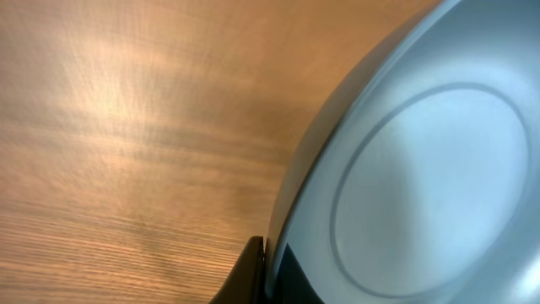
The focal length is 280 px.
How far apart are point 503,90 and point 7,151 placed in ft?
0.996

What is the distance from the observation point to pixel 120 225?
221mm

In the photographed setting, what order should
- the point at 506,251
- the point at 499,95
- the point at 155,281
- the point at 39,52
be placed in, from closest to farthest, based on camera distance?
the point at 499,95 < the point at 506,251 < the point at 39,52 < the point at 155,281

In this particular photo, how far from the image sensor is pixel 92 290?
8.68 inches

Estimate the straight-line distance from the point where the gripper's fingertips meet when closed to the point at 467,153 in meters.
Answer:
0.099

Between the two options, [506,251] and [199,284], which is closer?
[506,251]

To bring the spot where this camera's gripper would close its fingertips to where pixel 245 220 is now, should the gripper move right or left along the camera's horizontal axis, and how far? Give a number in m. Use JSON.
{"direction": "left", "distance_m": 0.022}

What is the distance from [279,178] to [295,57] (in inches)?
4.22

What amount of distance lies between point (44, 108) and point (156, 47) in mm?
94

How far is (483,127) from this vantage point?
4.65 inches

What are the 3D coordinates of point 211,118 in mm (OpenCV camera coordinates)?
(-50, -28, 229)

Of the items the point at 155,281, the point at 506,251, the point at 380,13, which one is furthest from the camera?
the point at 380,13

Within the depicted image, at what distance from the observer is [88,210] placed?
21.4cm

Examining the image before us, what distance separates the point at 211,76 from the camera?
0.225 m

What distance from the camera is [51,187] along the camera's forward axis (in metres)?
0.207

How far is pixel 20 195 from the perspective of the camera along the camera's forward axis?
203mm

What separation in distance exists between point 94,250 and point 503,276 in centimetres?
28.0

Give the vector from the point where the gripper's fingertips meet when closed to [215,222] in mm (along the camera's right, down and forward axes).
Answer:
(-48, 27, 142)

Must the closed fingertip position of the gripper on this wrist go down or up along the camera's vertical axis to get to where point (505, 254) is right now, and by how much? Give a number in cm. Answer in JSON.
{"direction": "down", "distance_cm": 2.3}

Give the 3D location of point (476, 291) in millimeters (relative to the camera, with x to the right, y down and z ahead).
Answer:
(115, 78, 152)

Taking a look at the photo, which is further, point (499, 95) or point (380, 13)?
point (380, 13)

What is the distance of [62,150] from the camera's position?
0.678 ft

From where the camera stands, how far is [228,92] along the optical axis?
0.753ft

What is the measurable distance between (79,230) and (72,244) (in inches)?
0.50

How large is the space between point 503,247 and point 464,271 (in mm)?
25

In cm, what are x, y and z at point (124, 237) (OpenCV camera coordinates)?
(-12.0, 6.9, 22.2)
